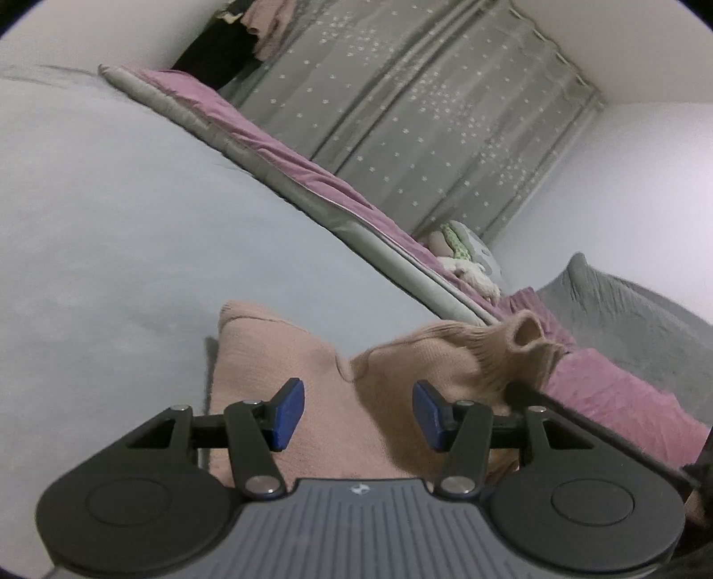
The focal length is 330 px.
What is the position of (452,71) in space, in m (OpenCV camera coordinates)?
(0.679, -1.735, 1.906)

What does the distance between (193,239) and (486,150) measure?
242.0 cm

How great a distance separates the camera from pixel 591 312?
122.0 centimetres

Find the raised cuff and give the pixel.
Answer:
[526, 338]

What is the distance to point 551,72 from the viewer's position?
6.118 feet

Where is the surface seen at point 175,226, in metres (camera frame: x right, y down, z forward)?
(-0.225, -0.100, 0.353)

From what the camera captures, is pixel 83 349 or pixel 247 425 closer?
pixel 247 425

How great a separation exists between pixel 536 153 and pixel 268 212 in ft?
8.07

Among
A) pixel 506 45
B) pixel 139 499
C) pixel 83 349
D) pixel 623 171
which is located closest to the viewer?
pixel 139 499

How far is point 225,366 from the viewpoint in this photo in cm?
19.3

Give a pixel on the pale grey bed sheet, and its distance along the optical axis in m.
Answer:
[133, 222], 0.290 m

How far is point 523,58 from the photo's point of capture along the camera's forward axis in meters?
1.83

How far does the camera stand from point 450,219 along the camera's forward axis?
7.946 ft

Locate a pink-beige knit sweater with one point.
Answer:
[276, 369]

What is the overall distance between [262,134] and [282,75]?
149.1 centimetres

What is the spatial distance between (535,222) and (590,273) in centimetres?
95.4

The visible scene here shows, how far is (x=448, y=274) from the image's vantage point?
38.72 inches

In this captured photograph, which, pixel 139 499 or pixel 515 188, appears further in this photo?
pixel 515 188

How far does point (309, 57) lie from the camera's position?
1.83 metres

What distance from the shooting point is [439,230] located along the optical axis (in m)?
2.46
